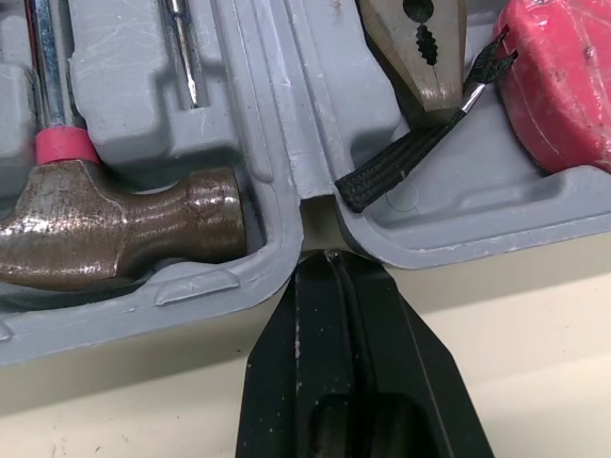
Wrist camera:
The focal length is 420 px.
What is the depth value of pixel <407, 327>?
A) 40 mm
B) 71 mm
B) 71 mm
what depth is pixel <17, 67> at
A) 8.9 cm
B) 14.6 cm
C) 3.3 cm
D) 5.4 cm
A) 8.9 cm
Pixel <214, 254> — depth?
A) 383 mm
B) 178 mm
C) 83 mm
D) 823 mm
C) 83 mm
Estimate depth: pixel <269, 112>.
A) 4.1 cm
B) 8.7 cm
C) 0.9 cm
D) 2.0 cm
B) 8.7 cm
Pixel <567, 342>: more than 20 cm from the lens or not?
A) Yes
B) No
B) No
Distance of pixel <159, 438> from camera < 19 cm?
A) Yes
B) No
A) Yes
